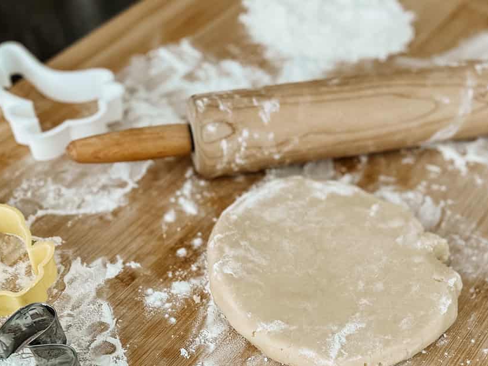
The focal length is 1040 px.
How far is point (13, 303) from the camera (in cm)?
65.0
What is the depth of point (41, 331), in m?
0.641
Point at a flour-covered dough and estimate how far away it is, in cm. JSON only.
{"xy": [330, 276], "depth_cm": 67.0}
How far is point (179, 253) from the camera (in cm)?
70.6
